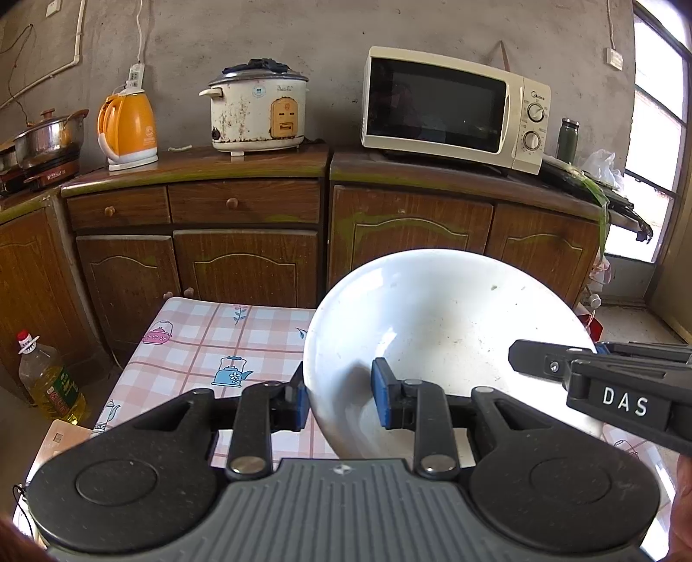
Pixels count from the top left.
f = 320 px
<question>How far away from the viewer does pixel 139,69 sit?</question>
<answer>Roughly 0.810 m</answer>
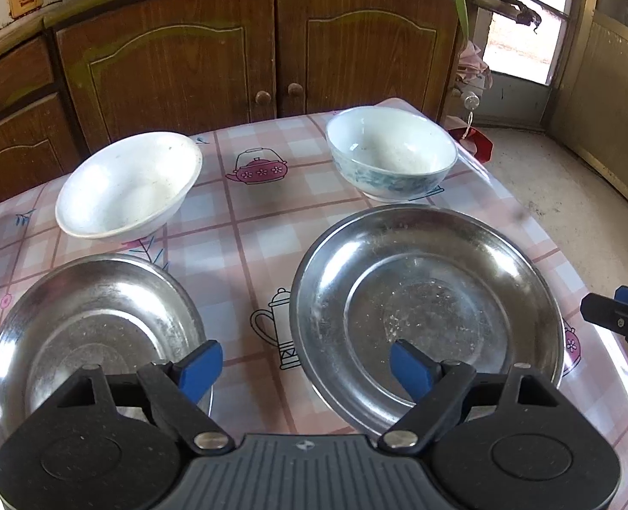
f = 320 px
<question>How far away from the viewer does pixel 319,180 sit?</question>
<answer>Roughly 0.335 m</answer>
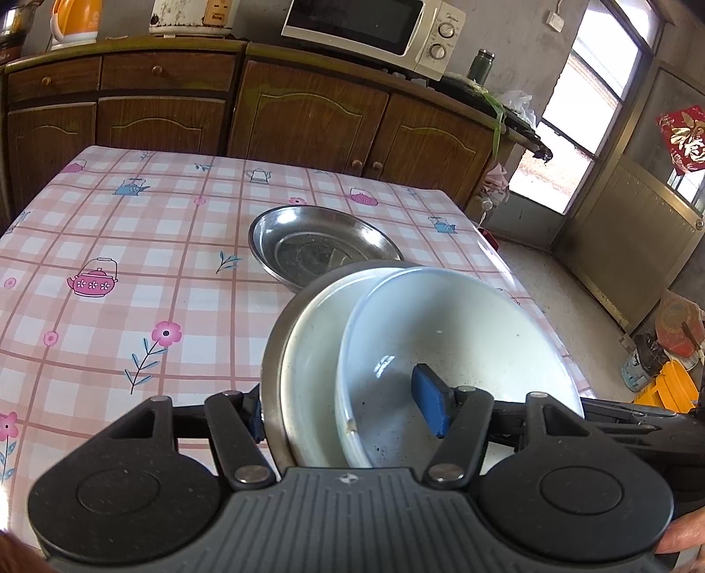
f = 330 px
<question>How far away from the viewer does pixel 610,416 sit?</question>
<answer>Roughly 0.143 m</answer>
